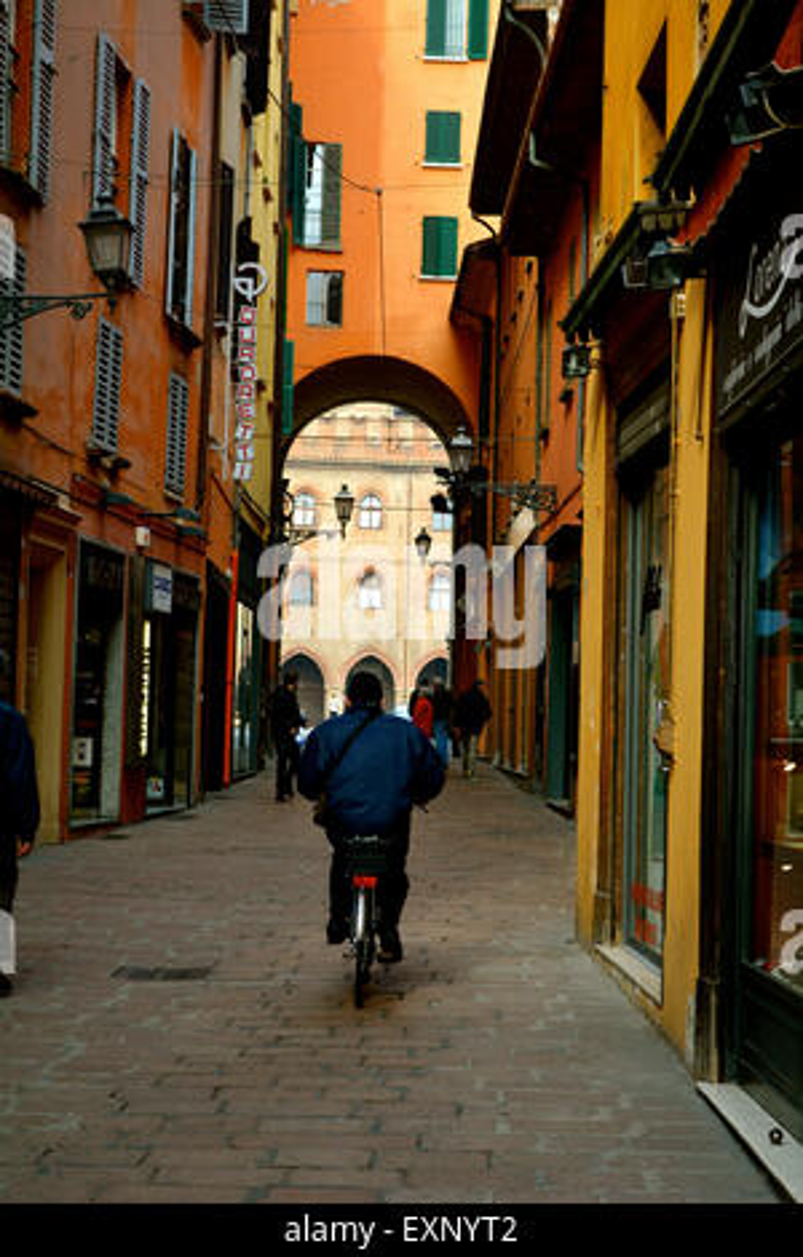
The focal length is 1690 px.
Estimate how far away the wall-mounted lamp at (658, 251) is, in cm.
718.0
